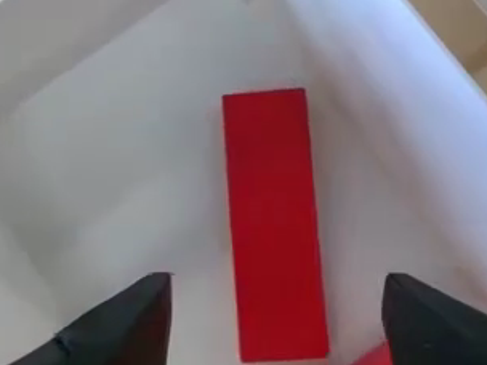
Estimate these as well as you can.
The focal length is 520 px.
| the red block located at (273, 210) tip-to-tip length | 9.0 centimetres |
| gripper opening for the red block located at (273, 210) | 2.8 centimetres |
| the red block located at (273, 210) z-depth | 17.5 centimetres |
